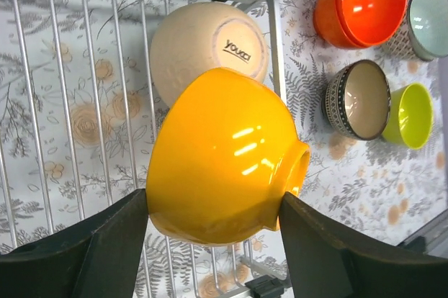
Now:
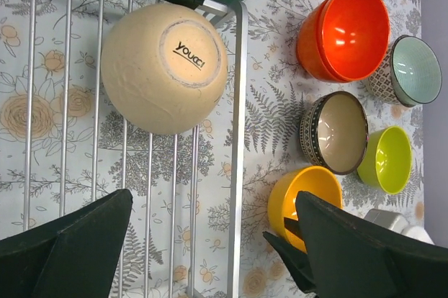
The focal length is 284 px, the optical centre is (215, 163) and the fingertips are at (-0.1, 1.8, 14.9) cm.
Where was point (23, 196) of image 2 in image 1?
[97, 196]
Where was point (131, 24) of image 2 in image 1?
[179, 29]
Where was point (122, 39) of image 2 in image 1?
[173, 45]
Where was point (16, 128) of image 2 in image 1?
[82, 136]
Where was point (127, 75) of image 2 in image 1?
[183, 78]
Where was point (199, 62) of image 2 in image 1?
[245, 57]
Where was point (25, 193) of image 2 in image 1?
[98, 193]
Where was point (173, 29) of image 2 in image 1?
[221, 29]
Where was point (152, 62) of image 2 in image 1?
[207, 64]
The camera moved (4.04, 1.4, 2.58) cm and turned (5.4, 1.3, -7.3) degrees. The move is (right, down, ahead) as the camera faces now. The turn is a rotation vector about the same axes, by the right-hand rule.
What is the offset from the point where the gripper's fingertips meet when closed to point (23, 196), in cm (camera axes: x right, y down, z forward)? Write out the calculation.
Match in image 1: (97, 196)
Lens distortion: small
Corrected for the turn = (97, 196) rotated by (-5.4, -1.3, 7.3) degrees = (83, 208)
Shift in x = 83 − 23 = 60 px
Pixels from centre = 83 − 215 = -132 px
Depth = (focal length × move right − pixels from centre × move ahead) ÷ shift = (284 × 4.04 − (-132) × 2.58) ÷ 60 = (1147.36 − (-340.56)) ÷ 60 = 1487.92 ÷ 60 = 24.8 cm
Right of the camera ≈ -17.1 cm
Down from the camera ≈ 3.0 cm
From the fingertips = (right, down, depth) − fingertips = (-17.1, 3.0, 24.8) − (-0.1, 1.8, 14.9) = (-17.0, 1.2, 9.9) cm
If I closed now, would that point be between the fingertips? no
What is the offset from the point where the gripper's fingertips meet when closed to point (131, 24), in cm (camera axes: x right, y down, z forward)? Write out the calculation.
Match in image 1: (179, 29)
Lens distortion: small
Corrected for the turn = (179, 29) rotated by (-5.4, -1.3, 7.3) degrees = (189, 56)
Shift in x = 189 − 131 = 58 px
Pixels from centre = 189 − 215 = -26 px
Depth = (focal length × move right − pixels from centre × move ahead) ÷ shift = (284 × 4.04 − (-26) × 2.58) ÷ 58 = (1147.36 − (-67.08)) ÷ 58 = 1214.44 ÷ 58 = 20.9 cm
Right of the camera ≈ -6.3 cm
Down from the camera ≈ -10.4 cm
From the fingertips = (right, down, depth) − fingertips = (-6.3, -10.4, 20.9) − (-0.1, 1.8, 14.9) = (-6.2, -12.2, 6.0) cm
If I closed now, would that point be between the fingertips? no
